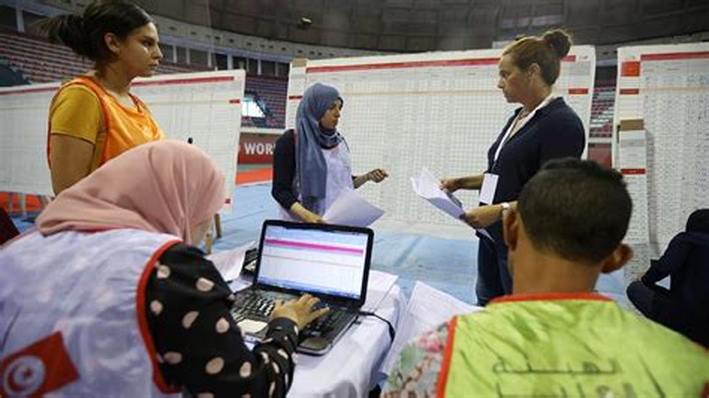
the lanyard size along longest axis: 0.41 m
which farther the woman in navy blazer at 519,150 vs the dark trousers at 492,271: the dark trousers
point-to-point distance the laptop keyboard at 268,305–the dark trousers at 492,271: 1.16 m
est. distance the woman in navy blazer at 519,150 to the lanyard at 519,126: 0.14 m
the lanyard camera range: 2.06 m
